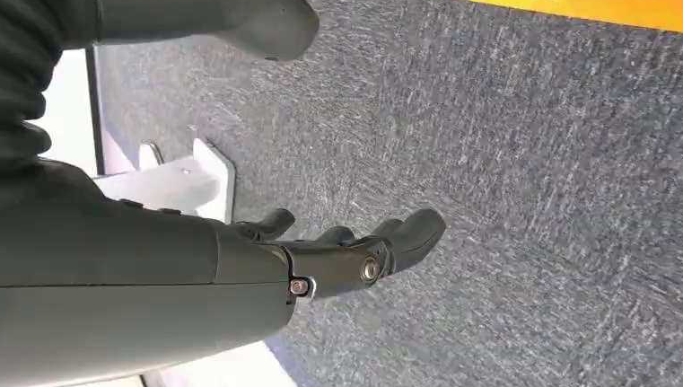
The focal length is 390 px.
Now find how far the point at <661, 105> is from the point at <596, 189>. (in m) -> About 0.13 meters.
Measure the straight-line distance from the point at <219, 210> to the point at <303, 132>. (in m) -> The distance is about 0.55 meters.
does the camera sit more than 2 meters from the point at <303, 132> -> no
distance camera the point at <503, 127>
(in m) -> Around 0.62 meters.
Quick sanity check: the point at <219, 210> more than 0.7 meters out from the camera? -> yes
Give me the direct distance from the point at <150, 64> to the point at <503, 127>. (in m) -> Around 1.70 meters, point to point.
Which lies at the greater depth: the point at <150, 64> or the point at <661, 105>? -> The point at <150, 64>, it's more distant.
